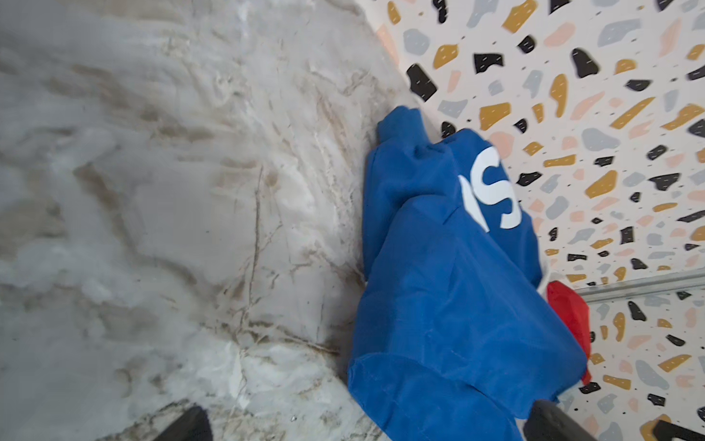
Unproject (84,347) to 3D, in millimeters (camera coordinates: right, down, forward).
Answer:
(-110, 49, 136)

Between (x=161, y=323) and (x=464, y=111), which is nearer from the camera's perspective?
(x=161, y=323)

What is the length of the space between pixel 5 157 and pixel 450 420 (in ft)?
0.997

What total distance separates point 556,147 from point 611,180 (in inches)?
5.03

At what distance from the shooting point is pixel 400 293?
0.214 m

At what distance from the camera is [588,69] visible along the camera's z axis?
0.447 meters

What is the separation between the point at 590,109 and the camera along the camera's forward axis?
48.3 centimetres

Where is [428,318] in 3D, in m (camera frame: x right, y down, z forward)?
(0.054, 0.065, 0.224)

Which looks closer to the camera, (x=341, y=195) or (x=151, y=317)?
(x=151, y=317)

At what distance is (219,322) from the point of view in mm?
179

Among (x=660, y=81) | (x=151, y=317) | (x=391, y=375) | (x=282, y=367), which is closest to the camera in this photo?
(x=151, y=317)

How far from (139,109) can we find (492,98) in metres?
0.480

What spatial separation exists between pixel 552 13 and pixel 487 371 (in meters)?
0.418

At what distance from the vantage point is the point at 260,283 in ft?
0.671

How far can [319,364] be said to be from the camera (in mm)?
222

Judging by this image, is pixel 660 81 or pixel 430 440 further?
pixel 660 81

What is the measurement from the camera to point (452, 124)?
0.551 meters

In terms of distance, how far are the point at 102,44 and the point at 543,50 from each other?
0.492m

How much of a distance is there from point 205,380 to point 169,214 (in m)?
0.083

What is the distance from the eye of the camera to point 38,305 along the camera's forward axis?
131mm

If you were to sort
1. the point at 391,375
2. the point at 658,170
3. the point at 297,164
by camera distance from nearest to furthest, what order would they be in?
the point at 391,375
the point at 297,164
the point at 658,170

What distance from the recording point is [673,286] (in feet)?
2.235

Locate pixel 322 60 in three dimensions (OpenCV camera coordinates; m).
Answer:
(-0.029, -0.144, 0.324)
